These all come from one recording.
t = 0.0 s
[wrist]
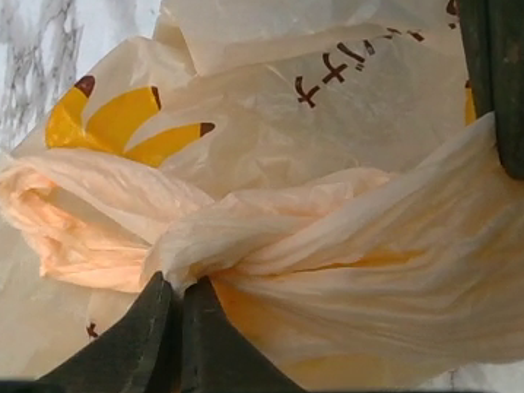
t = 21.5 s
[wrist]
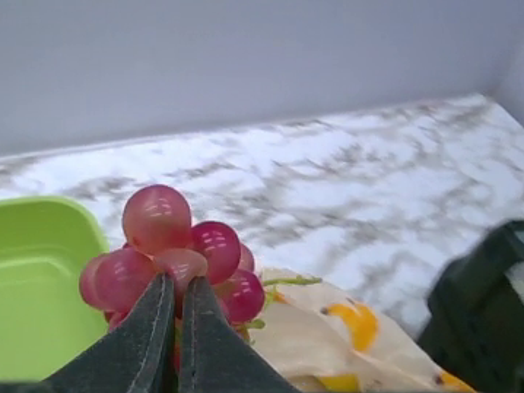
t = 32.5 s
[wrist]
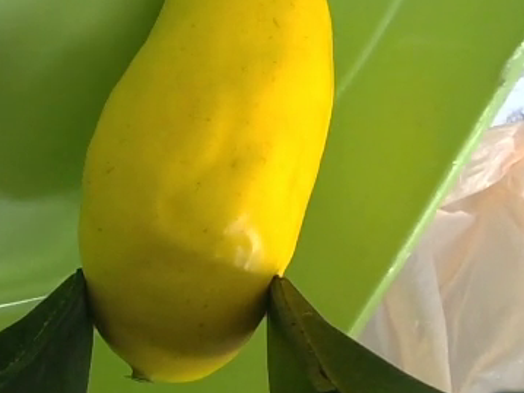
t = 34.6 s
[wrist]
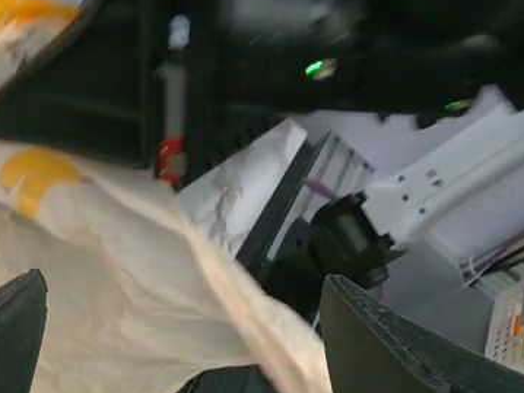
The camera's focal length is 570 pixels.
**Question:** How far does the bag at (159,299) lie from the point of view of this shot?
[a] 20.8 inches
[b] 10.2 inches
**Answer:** b

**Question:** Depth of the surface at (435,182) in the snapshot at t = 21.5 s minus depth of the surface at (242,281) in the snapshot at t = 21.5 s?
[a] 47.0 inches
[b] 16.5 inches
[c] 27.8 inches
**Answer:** c

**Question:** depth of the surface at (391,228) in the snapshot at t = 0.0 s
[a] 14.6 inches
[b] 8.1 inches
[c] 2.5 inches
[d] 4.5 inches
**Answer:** d

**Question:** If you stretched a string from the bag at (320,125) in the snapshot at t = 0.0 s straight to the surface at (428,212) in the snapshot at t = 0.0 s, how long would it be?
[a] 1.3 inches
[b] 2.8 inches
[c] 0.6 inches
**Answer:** b

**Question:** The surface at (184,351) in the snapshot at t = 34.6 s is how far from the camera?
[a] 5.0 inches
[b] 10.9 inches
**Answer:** b

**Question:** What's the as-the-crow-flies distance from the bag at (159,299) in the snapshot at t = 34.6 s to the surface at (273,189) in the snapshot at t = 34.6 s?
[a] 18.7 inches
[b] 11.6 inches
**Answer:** a

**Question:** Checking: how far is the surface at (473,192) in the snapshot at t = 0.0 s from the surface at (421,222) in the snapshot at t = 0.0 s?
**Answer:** 0.4 inches

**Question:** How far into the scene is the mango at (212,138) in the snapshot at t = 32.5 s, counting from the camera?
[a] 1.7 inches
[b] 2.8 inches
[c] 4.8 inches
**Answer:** c

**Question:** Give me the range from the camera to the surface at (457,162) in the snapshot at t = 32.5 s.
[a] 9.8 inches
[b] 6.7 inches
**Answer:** b

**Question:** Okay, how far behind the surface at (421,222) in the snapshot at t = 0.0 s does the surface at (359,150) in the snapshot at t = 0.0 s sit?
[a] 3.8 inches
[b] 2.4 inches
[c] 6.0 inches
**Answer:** b

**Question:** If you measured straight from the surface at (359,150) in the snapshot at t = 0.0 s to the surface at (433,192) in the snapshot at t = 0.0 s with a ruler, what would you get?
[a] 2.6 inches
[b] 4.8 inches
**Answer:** a

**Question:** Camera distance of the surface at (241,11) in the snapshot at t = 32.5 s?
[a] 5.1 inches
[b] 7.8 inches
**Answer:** a

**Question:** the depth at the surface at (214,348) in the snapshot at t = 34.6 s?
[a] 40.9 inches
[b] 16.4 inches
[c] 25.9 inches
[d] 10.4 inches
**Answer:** d

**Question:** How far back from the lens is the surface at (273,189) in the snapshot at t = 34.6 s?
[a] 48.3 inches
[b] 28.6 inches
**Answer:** b

